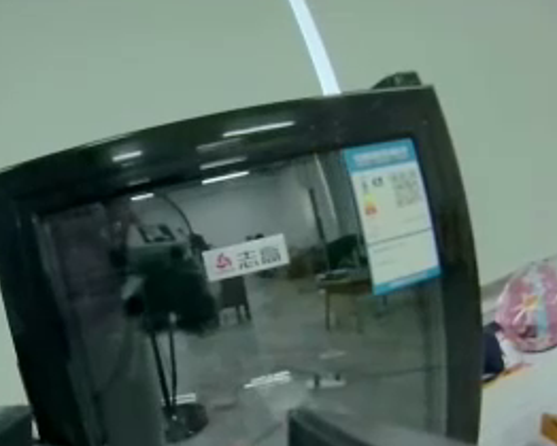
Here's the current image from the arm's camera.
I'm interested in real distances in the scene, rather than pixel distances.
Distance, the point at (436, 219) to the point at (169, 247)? Roughly 8.4 inches in a straight line.
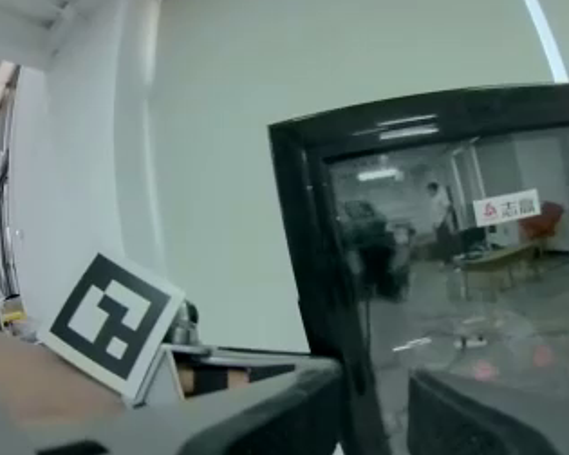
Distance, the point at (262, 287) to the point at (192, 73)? Roughly 41.4 inches in a straight line.
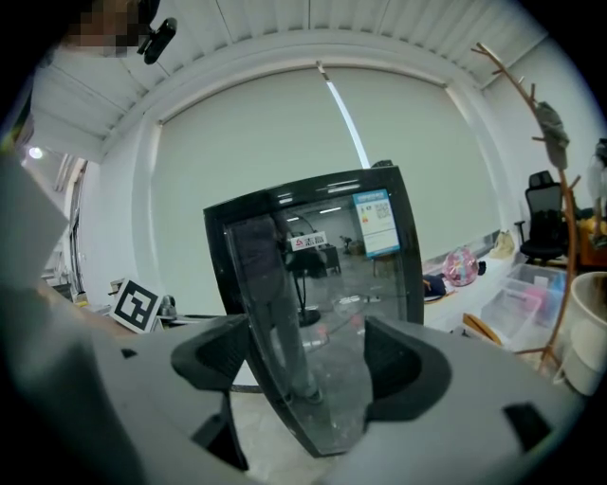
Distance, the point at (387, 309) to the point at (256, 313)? Roughly 9.6 inches in a straight line.
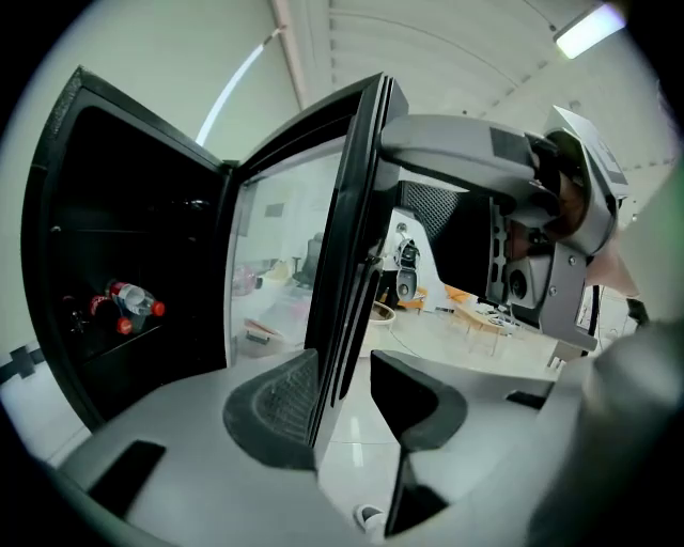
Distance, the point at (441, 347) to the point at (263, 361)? Roughly 99.9 inches in a straight line.
